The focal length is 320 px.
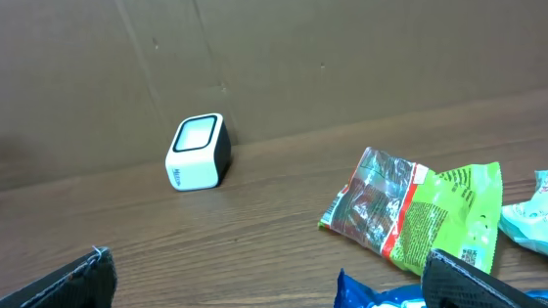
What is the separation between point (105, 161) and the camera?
716mm

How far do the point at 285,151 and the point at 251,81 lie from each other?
0.15 metres

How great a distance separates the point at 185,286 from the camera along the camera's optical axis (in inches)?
13.65

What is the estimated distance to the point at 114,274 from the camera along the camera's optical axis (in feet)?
0.31

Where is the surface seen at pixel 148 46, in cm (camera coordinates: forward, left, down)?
(59.1, 23.9, -20.4)

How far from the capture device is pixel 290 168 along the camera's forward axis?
0.52 m

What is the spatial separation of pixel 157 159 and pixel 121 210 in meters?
0.19

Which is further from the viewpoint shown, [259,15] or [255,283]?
[259,15]

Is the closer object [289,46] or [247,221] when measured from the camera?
[247,221]

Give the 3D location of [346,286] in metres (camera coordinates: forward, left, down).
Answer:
(0.247, -0.056, 0.103)

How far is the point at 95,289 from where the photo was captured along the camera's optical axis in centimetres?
8.4

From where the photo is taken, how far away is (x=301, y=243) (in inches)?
14.24

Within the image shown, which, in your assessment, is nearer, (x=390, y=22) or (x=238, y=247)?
(x=238, y=247)

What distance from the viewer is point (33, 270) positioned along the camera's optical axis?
439 mm

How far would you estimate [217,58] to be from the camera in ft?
1.93

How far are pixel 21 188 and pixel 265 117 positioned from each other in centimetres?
63.7

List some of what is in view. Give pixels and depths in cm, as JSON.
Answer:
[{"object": "scanner", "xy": [199, 151], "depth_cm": 51.2}]

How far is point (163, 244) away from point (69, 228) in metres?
0.22
